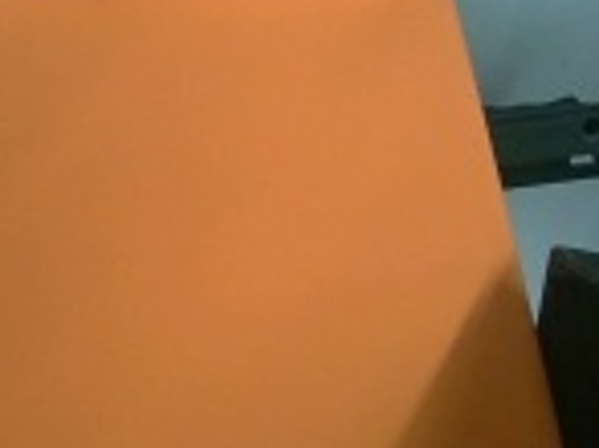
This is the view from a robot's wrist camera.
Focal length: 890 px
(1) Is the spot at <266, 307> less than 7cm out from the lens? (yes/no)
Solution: No
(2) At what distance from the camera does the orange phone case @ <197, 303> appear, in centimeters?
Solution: Roughly 9.6cm
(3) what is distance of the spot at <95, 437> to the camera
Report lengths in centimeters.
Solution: Roughly 8.7cm
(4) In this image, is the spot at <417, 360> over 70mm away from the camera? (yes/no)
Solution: Yes
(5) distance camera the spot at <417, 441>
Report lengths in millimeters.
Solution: Roughly 96mm
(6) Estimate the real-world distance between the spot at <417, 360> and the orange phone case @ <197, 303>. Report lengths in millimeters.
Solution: Roughly 24mm
